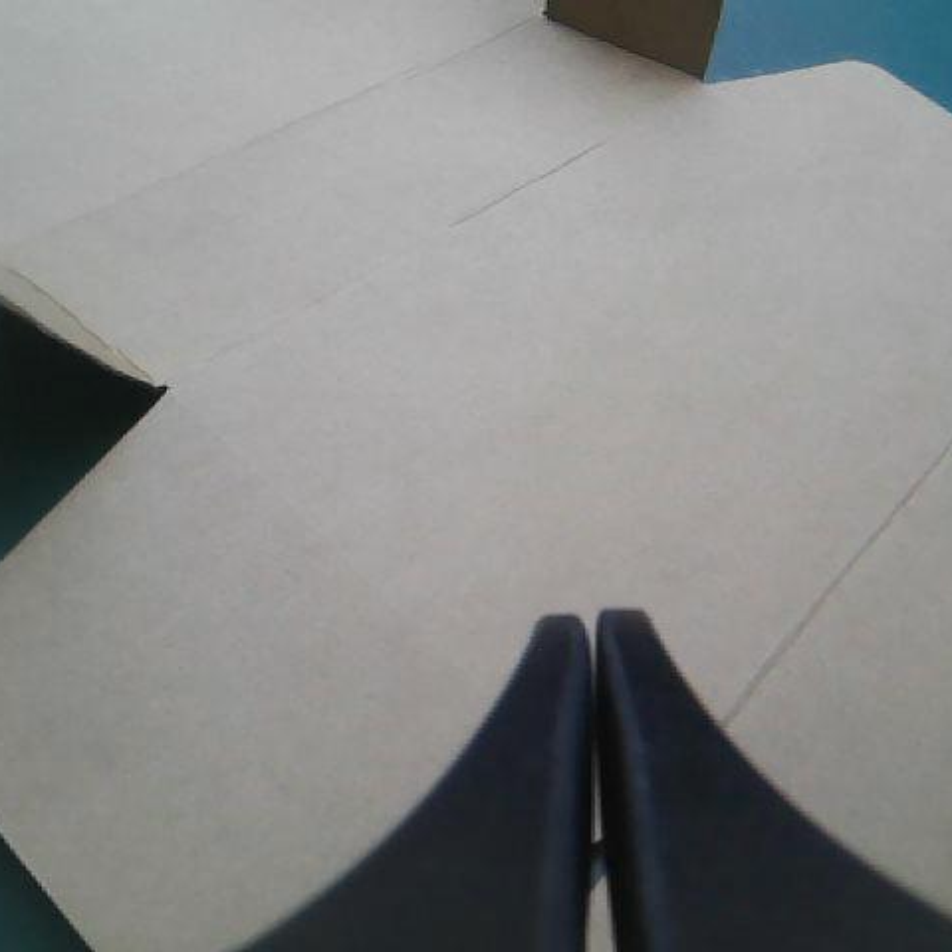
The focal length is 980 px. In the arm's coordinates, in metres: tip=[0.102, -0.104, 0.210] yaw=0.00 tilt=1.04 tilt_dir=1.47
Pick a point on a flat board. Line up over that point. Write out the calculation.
Flat board: at (554, 357)
Spot straight below the gripper: (492, 940)
Error right in the picture ≈ 0.014 m
Error up in the picture ≈ 0.182 m
Picture right, in the arm's axes = (cos(yaw), sin(yaw)) = (cos(0.00), sin(0.00)) = (1.000, 0.000)
Picture up, in the arm's axes = (-sin(yaw), cos(yaw)) = (0.000, 1.000)
Move = error right × picture right + error up × picture up = 0.014 × (1.000, 0.000) + 0.182 × (0.000, 1.000) = (0.014, 0.182) m
Target = tip + move = (0.102, -0.104) + (0.014, 0.182) = (0.116, 0.078) m
Distance to move = √(0.014² + 0.182²) = 0.183 m
Lined up before the move (within 0.02 m)? 0.183 ≥ 0.02, so no
